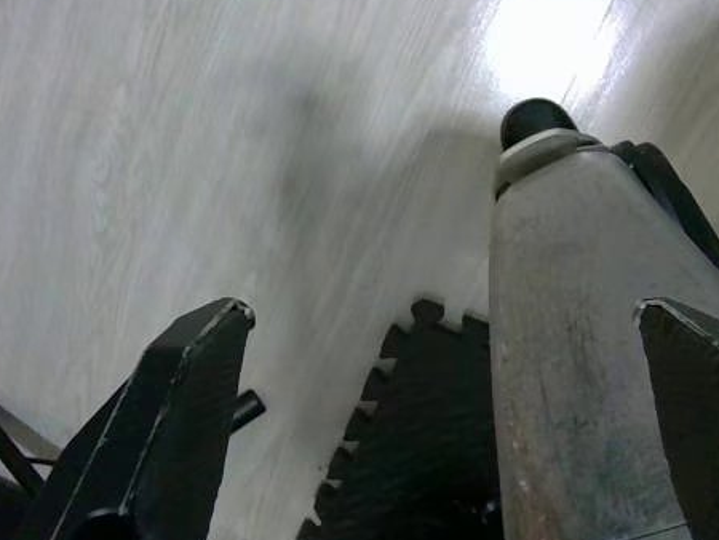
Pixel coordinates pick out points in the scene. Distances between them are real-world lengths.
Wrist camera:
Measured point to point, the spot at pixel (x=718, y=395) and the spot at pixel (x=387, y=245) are 53.5 cm apart.
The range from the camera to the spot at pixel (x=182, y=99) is 61.3 cm.
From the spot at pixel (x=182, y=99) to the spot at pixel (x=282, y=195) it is 12.6 cm.
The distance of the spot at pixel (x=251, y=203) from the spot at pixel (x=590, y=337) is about 51.5 cm.
